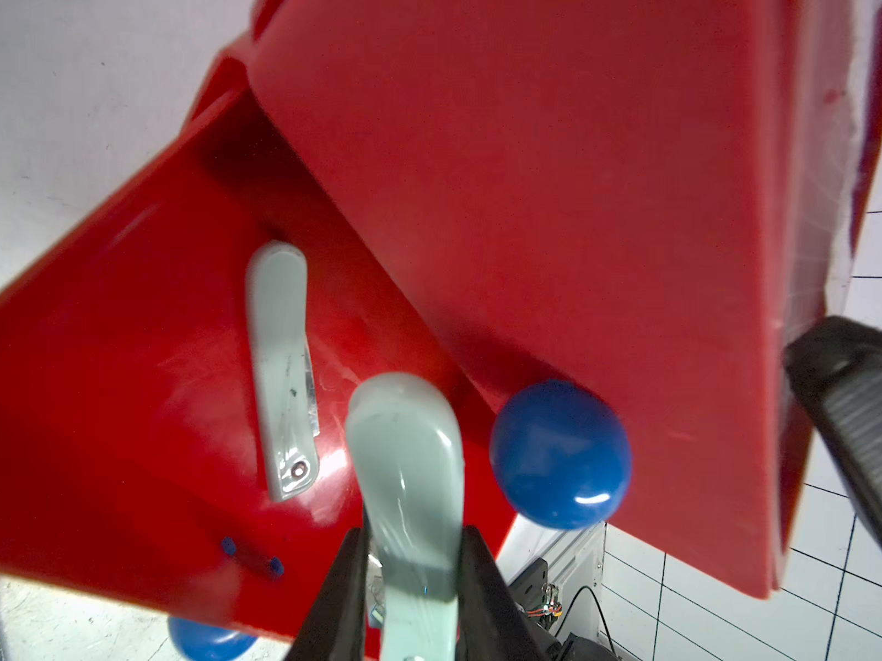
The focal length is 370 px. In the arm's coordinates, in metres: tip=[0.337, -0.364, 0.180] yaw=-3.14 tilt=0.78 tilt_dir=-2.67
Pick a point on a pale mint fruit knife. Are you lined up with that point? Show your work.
Pale mint fruit knife: pixel (405, 458)
Going straight down, the gripper lands at: (397, 541)
Error right in the picture ≈ -0.007 m (measured parallel to the ground, though from here the point appears right of the landing spot)
Error up in the picture ≈ 0.027 m
Picture right, in the arm's axes = (cos(yaw), sin(yaw)) = (cos(-3.14), sin(-3.14)) = (-1.000, -0.002)
Picture up, in the arm's axes = (-sin(yaw), cos(yaw)) = (0.002, -1.000)
Move = error right · picture right + error up · picture up = -0.007 · (-1.000, -0.002) + 0.027 · (0.002, -1.000) = (0.007, -0.027) m
New position = tip + move = (0.337, -0.364) + (0.007, -0.027) = (0.344, -0.391) m
Distance to move = √(0.007² + (-0.027)²) = 0.028 m
Lined up (within 0.02 m)? 0.028 ≥ 0.02, so no
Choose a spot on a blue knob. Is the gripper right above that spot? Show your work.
Blue knob: pixel (559, 451)
Going straight down, the gripper lands at: (397, 541)
Error right in the picture ≈ 0.011 m
Error up in the picture ≈ 0.032 m
Picture right, in the arm's axes = (cos(yaw), sin(yaw)) = (cos(-3.14), sin(-3.14)) = (-1.000, -0.002)
Picture up, in the arm's axes = (-sin(yaw), cos(yaw)) = (0.002, -1.000)
Move = error right · picture right + error up · picture up = 0.011 · (-1.000, -0.002) + 0.032 · (0.002, -1.000) = (-0.011, -0.032) m
New position = tip + move = (0.337, -0.364) + (-0.011, -0.032) = (0.326, -0.396) m
Distance to move = √((-0.011)² + (-0.032)²) = 0.034 m
Lined up (within 0.02 m)? 0.034 ≥ 0.02, so no
